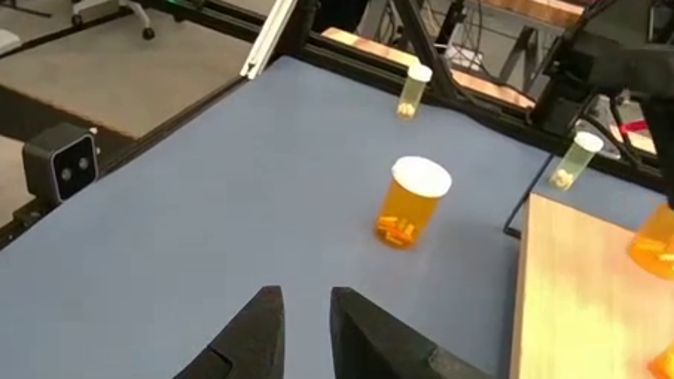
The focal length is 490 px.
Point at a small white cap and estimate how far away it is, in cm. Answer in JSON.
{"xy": [424, 179], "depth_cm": 37.5}
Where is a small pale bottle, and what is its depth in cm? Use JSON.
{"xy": [420, 75], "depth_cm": 56.7}
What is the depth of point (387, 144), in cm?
54.4
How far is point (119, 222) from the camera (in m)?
0.39
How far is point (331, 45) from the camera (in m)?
0.70
